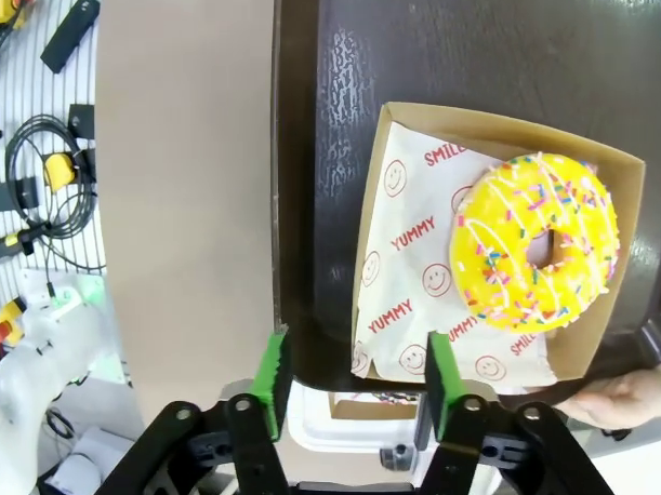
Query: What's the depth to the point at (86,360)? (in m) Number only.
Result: 0.602
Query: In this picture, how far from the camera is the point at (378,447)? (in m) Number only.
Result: 0.497
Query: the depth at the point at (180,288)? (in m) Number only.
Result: 0.477
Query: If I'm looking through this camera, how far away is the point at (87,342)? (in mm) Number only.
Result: 603
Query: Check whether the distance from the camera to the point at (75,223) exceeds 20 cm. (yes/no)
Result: yes
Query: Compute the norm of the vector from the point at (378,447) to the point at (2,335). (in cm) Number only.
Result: 76.7
